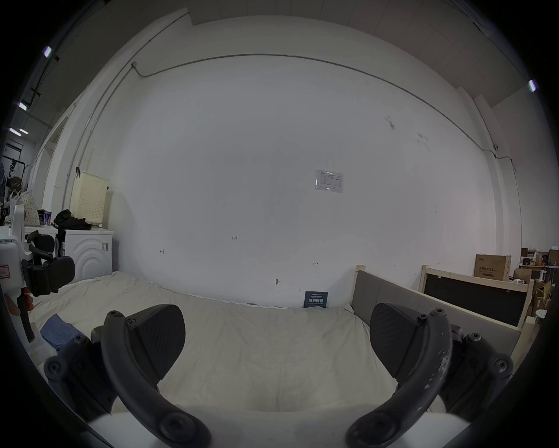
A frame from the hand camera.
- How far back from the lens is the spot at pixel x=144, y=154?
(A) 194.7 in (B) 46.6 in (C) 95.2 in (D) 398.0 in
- B
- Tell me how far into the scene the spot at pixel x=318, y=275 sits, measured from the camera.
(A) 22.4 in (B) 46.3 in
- B
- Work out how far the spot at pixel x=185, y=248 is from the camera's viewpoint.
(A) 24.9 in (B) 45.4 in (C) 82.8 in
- B
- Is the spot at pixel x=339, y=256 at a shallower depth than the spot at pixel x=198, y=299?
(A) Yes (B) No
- B
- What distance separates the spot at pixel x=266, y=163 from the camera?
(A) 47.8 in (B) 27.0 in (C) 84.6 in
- A
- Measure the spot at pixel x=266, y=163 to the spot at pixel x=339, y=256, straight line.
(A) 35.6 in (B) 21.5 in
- A
